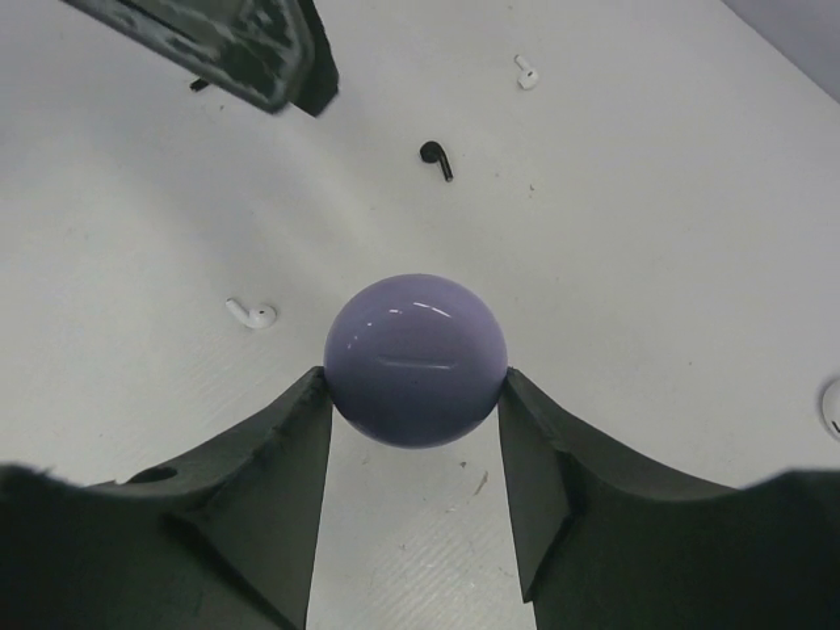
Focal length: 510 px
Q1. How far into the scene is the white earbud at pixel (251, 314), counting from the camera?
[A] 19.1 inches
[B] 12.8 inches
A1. [B]

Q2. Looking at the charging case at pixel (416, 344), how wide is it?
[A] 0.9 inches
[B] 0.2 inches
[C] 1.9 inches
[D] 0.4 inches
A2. [C]

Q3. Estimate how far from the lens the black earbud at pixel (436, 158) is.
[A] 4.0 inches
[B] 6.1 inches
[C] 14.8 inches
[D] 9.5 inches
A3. [C]

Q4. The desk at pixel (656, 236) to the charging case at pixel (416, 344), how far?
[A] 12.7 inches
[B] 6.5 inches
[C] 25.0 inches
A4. [A]

